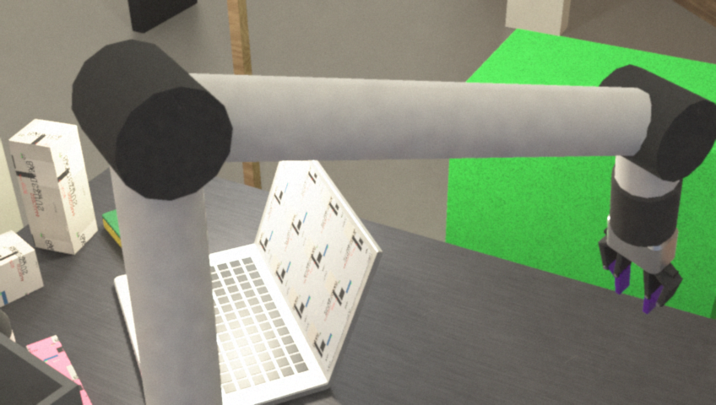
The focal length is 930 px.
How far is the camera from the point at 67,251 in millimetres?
1426

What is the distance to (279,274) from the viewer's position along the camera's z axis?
52.32 inches

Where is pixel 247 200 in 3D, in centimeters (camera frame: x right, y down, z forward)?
(-18.3, -0.4, 154.7)

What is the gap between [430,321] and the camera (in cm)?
128.7

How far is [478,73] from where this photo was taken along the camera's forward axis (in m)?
1.801

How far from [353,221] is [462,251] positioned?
32.3 cm

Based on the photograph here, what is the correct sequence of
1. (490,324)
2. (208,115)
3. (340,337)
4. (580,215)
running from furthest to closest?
(580,215) > (490,324) > (340,337) > (208,115)

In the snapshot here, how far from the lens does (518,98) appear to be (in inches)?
28.56

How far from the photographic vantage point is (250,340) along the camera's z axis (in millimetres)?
1240

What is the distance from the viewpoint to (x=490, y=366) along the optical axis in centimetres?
121.0

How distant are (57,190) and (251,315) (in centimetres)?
34.8

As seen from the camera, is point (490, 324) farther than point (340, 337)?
Yes

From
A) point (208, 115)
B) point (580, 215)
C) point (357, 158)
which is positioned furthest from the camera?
point (580, 215)

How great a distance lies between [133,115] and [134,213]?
0.285 feet

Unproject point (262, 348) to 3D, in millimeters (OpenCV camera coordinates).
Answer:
(-126, 192, 1227)

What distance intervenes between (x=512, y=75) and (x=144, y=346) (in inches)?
49.20

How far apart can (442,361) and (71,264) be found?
58.6cm

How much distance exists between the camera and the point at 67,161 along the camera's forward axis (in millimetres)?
1368

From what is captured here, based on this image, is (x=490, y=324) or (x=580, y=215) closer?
(x=490, y=324)

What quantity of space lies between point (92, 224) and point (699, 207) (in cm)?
101.9

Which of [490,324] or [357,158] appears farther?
[490,324]

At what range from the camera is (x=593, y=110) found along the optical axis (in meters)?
0.759

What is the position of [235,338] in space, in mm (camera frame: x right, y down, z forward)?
(-164, 182, 1244)
